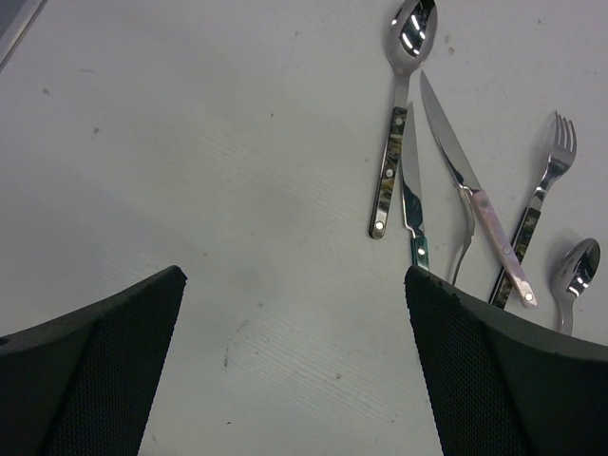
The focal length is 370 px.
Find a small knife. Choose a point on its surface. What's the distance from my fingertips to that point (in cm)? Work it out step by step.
Where the fingertips would meet: pixel (289, 292), depth ~ 14.8 cm
Small knife: pixel (459, 165), depth ~ 33.5 cm
Ahead = object depth - fingertip depth = 33.5 - 14.8 = 18.7 cm
Right of the fingertips ~ 14.4 cm
Down from the fingertips ~ -8.4 cm
Straight-line distance = sqrt(ahead**2 + right**2 + down**2) = sqrt(18.7**2 + 14.4**2 + (-8.4)**2) = 25.1 cm
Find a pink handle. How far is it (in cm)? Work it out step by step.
Position in the image: (480, 199)
Edges: (475, 190), (532, 307)
Size in the image = sqrt((532 - 475)**2 + (307 - 190)**2) = 130 px
Real size ~ 11.6 cm
Distance = focal length * real size / size in the image = 370 * 11.6 / 130 = 33.0 cm
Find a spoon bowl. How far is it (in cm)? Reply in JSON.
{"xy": [573, 275], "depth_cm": 33.2}
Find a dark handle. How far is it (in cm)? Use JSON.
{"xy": [530, 216], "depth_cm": 33.7}
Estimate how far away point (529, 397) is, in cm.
6.4
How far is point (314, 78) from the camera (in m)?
0.32
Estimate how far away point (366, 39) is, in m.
0.33
